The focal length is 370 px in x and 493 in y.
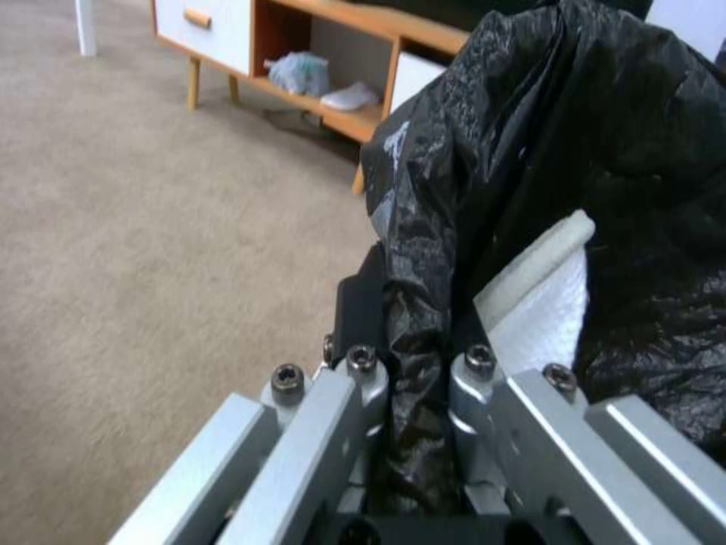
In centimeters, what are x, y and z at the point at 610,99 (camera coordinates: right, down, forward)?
(10.9, -5.6, 15.9)

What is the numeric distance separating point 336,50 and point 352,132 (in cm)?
38.8

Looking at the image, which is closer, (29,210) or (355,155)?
(29,210)

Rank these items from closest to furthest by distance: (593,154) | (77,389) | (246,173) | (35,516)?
(593,154)
(35,516)
(77,389)
(246,173)

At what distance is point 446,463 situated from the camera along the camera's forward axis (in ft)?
0.297

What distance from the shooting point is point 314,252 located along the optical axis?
0.894m

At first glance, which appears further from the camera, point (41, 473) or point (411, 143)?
point (41, 473)

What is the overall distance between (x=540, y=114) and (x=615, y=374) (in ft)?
0.340

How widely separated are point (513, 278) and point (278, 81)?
1.140 metres

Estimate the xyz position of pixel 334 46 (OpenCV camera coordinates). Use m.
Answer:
(-0.095, -0.601, 1.309)

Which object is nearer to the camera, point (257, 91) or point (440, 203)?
point (440, 203)

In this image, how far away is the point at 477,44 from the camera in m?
0.136

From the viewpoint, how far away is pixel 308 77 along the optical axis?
44.76 inches

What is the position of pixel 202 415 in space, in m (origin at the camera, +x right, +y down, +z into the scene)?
(-0.234, 0.158, 0.540)

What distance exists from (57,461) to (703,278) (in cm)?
63.7

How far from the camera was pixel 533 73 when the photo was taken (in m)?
0.142

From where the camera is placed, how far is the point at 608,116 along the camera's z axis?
0.533ft

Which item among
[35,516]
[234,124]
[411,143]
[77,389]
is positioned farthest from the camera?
[234,124]

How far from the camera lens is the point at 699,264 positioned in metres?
0.177

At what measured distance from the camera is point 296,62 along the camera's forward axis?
3.701 ft

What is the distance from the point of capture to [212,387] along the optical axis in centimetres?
57.7

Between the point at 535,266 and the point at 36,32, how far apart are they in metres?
2.292

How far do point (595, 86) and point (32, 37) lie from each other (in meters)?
2.203
